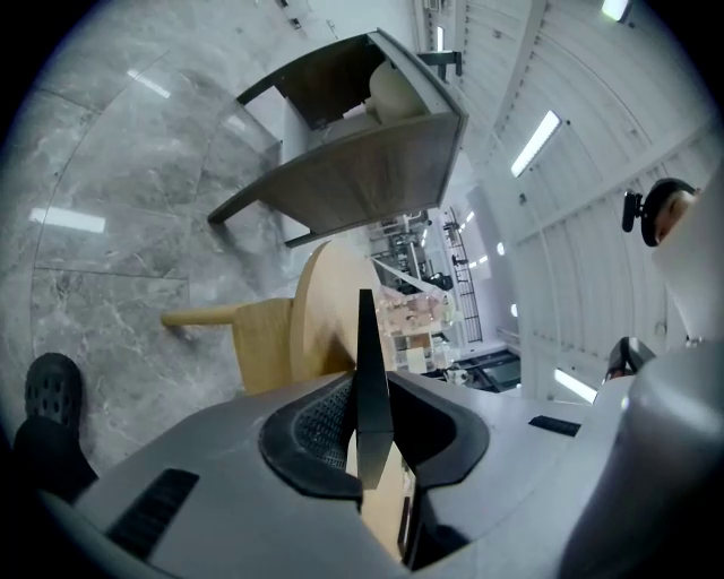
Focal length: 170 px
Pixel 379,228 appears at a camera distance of 3230 millimetres.
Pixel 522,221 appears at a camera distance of 2301 millimetres.
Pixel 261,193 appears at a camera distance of 393 millimetres.
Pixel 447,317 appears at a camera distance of 356 millimetres.
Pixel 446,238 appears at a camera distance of 4650 millimetres.
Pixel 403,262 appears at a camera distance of 3341 millimetres.
